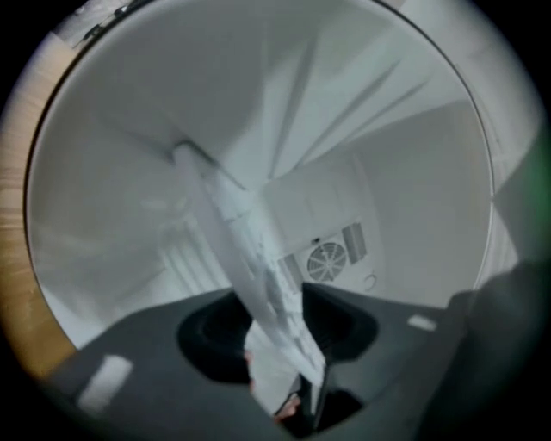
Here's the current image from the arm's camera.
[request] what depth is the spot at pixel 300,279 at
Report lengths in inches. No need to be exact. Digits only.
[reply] 9
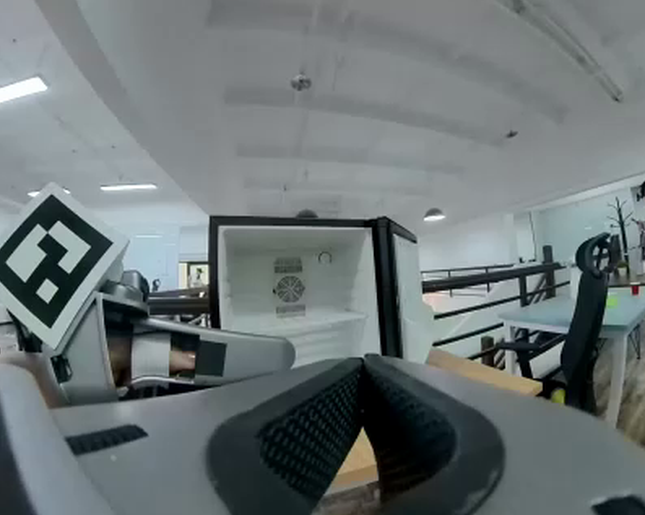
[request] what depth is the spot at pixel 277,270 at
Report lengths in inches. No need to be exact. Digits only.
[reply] 30
